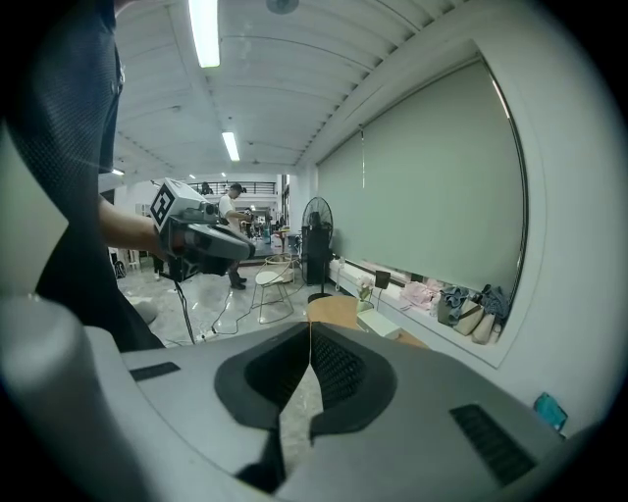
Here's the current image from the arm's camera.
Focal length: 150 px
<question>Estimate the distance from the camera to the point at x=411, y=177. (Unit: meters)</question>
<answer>The camera is separated from the point at x=411, y=177 by 1.32 m.</answer>
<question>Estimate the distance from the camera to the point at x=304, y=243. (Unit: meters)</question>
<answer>The camera is separated from the point at x=304, y=243 by 2.65 m.</answer>
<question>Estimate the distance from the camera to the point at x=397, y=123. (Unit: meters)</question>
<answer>The camera is separated from the point at x=397, y=123 by 1.30 m.</answer>
